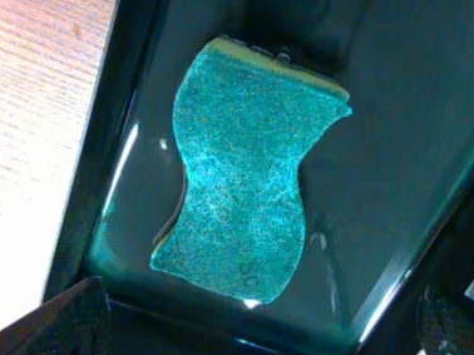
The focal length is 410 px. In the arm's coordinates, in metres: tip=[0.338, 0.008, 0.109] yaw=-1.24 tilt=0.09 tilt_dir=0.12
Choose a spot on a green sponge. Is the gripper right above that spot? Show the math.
Green sponge: pixel (257, 107)
Where the gripper would land: (259, 178)
Gap right in the image ≈ -0.001 m
Gap up in the image ≈ 0.029 m
Image right, in the arm's axes = (cos(yaw), sin(yaw)) = (cos(-1.24), sin(-1.24)) = (0.325, -0.946)
Image up, in the arm's axes = (-sin(yaw), cos(yaw)) = (0.946, 0.325)
Move = gap right × image right + gap up × image up = -0.001 × (0.325, -0.946) + 0.029 × (0.946, 0.325) = (0.027, 0.010) m
Goal = tip + move = (0.338, 0.008) + (0.027, 0.010) = (0.365, 0.018) m
Distance to move = √(0.027² + 0.010²) = 0.029 m
Lined up (within 0.02 m)? 0.029 ≥ 0.02, so no
